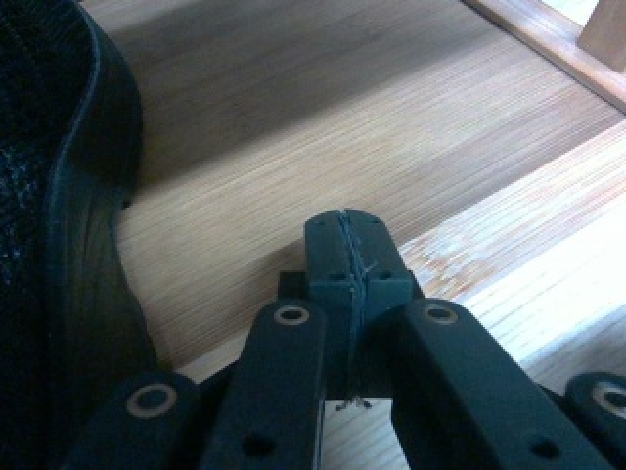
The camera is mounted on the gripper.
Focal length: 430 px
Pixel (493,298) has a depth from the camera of 11.7 centimetres.
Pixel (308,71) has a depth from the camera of 16.4 centimetres.
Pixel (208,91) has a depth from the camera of 16.2 centimetres.
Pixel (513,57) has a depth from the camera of 16.0 centimetres.
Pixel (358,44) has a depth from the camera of 17.0 centimetres.
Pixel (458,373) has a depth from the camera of 5.9 centimetres.
